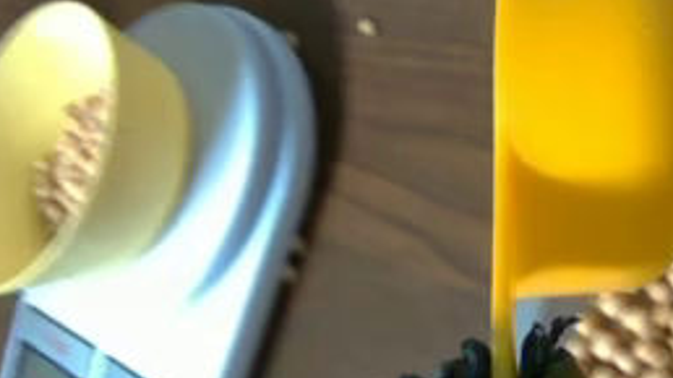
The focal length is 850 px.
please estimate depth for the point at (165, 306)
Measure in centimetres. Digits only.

36.7

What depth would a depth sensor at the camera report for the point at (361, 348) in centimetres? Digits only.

32.8

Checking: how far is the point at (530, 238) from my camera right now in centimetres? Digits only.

9.8

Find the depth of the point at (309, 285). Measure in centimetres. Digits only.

35.4

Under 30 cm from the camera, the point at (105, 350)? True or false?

false

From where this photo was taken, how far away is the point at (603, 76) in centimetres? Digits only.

9.8

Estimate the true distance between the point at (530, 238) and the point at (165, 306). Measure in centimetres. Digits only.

28.7

